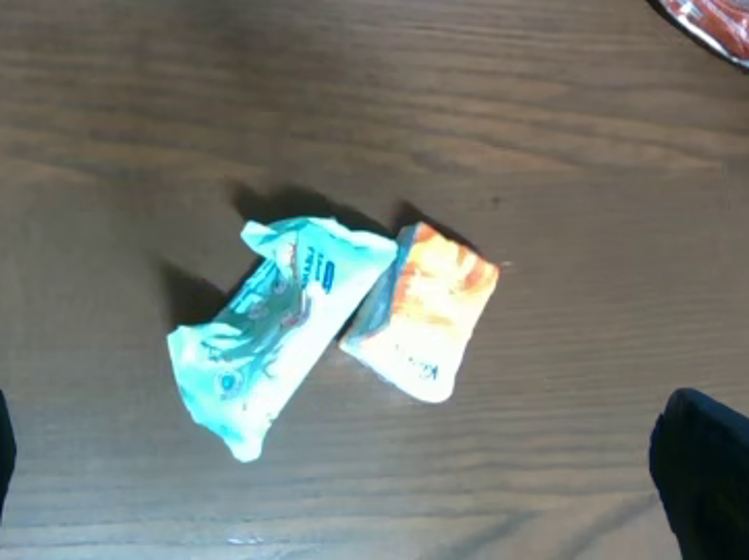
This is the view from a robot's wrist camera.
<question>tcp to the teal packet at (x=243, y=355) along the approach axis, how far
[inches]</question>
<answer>6.4 in</answer>
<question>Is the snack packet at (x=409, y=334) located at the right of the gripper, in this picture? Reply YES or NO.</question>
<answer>YES</answer>
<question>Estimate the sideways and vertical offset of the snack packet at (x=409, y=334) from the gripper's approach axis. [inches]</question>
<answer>1.5 in to the right, 5.1 in down</answer>
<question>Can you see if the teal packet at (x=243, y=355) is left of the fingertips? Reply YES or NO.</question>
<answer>YES</answer>
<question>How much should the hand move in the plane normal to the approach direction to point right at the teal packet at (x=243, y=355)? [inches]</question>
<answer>1.5 in to the left, 4.9 in down</answer>
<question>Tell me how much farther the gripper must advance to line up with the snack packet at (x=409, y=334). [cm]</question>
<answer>18.3 cm</answer>
